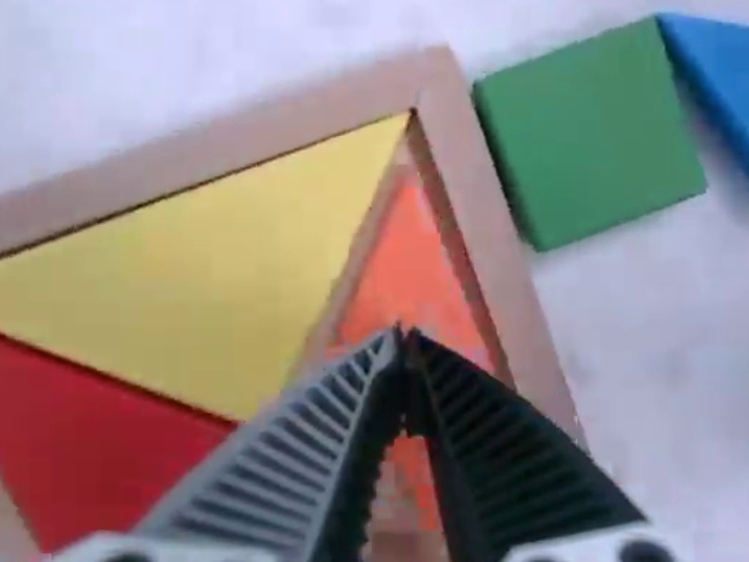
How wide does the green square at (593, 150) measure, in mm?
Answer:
34 mm
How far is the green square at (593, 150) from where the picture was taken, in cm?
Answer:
11.6 cm
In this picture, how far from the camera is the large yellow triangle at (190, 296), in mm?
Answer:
117 mm
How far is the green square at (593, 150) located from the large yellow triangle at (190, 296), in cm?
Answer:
7.7 cm
